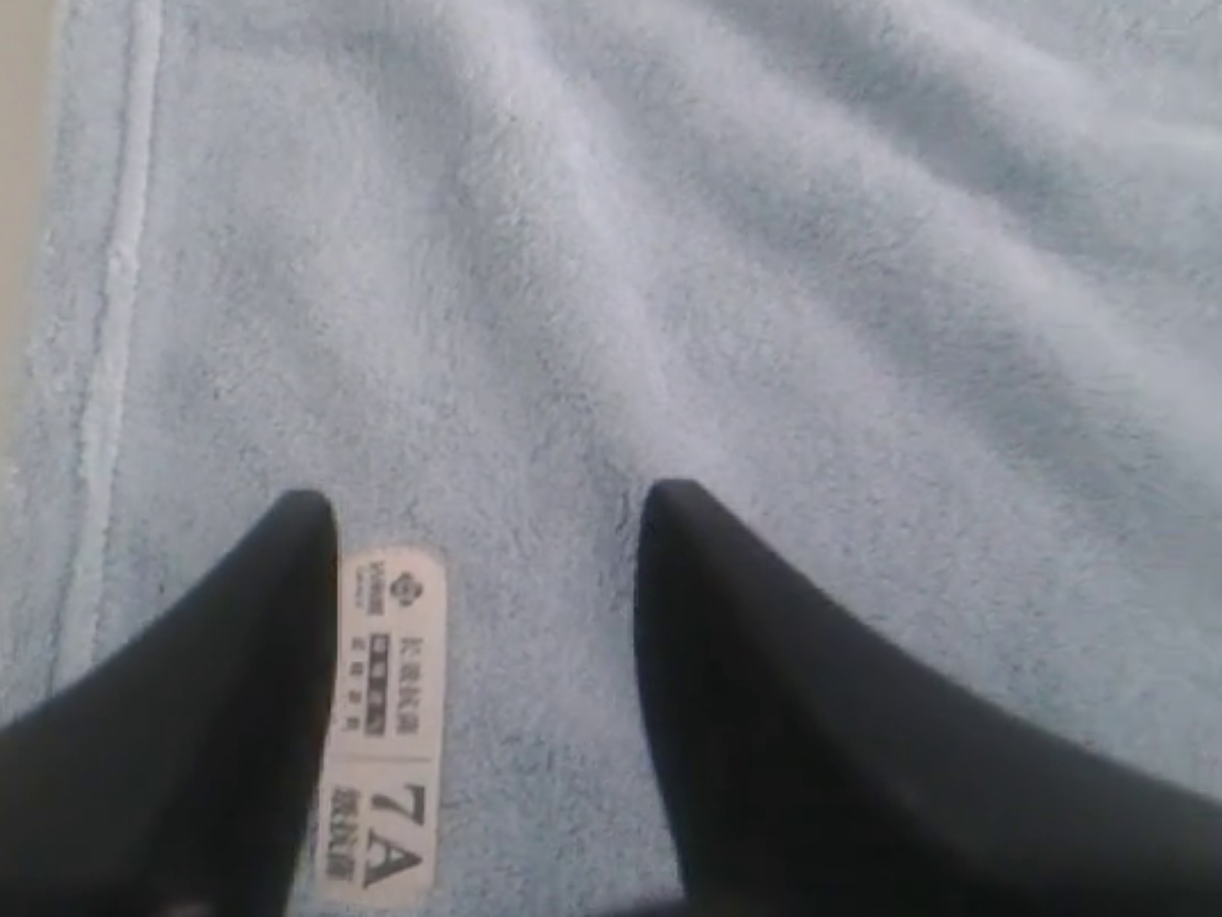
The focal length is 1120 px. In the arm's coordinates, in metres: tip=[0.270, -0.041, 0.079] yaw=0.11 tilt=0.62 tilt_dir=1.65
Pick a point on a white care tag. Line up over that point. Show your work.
White care tag: at (384, 747)
Where the gripper would land: (486, 616)
Offset right in the picture ≈ -0.019 m
Offset up in the picture ≈ -0.023 m
Picture right, in the arm's axes = (cos(yaw), sin(yaw)) = (cos(0.11), sin(0.11)) = (0.994, 0.110)
Picture up, in the arm's axes = (-sin(yaw), cos(yaw)) = (-0.110, 0.994)
Move = offset right × picture right + offset up × picture up = -0.019 × (0.994, 0.110) + (-0.023) × (-0.110, 0.994) = (-0.016, -0.025) m
Target = tip + move = (0.270, -0.041) + (-0.016, -0.025) = (0.254, -0.066) m
Length of the move = √((-0.016)² + (-0.025)²) = 0.030 m
Lined up to begin with (within 0.02 m)? 0.030 ≥ 0.02, so no
